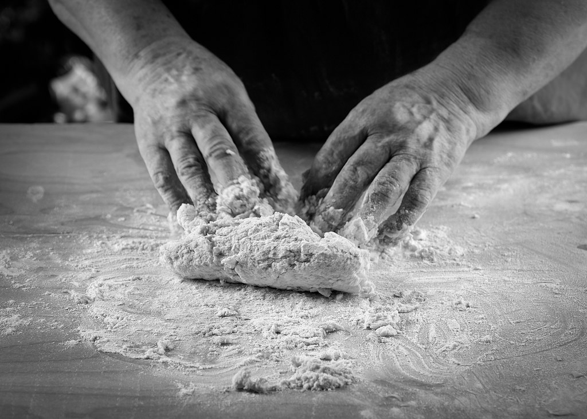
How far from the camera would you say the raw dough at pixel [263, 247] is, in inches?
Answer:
34.1 inches
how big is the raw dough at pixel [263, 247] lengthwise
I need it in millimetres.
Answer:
185 millimetres
